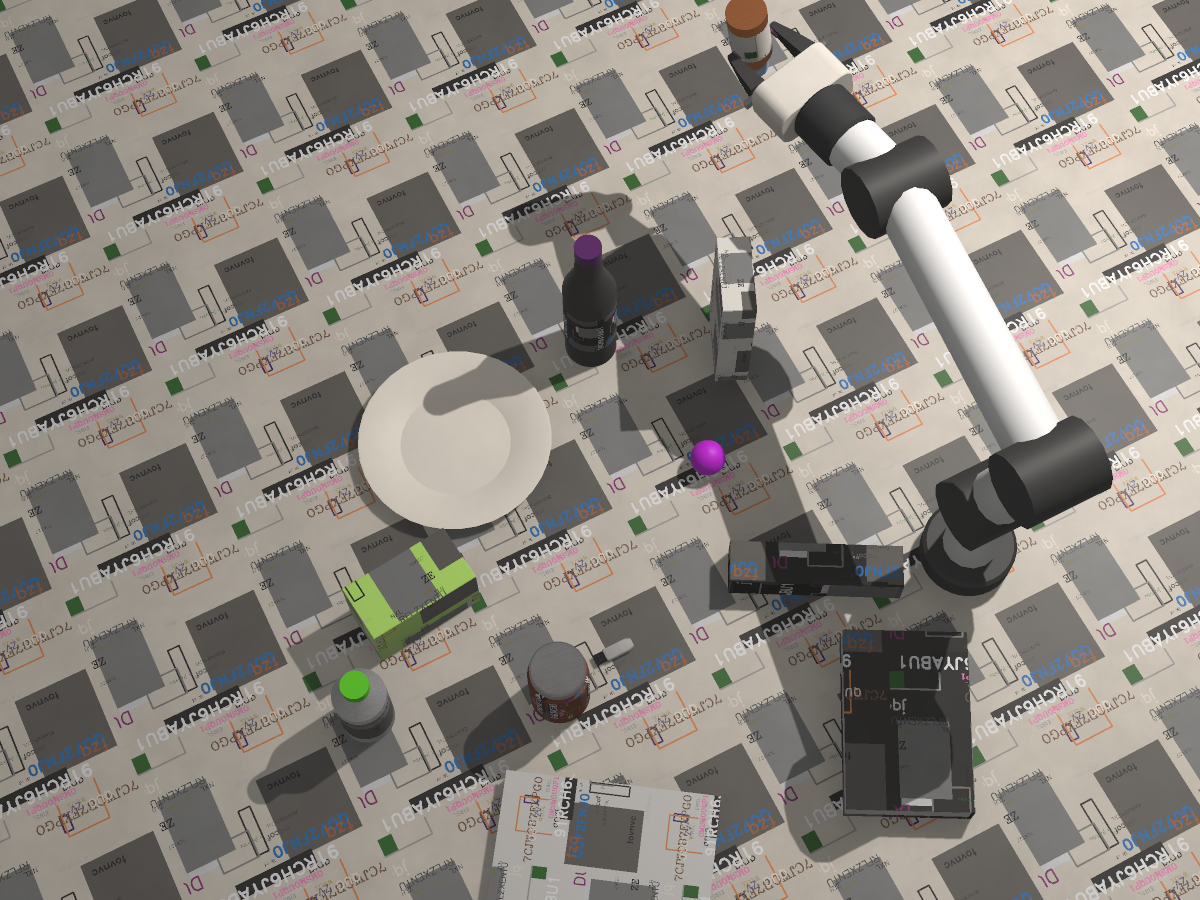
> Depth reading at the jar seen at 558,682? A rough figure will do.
2.0 meters
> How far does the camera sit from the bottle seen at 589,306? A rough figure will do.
2.1 meters
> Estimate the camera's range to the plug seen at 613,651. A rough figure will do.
2.1 meters
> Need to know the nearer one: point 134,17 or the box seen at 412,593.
the box seen at 412,593
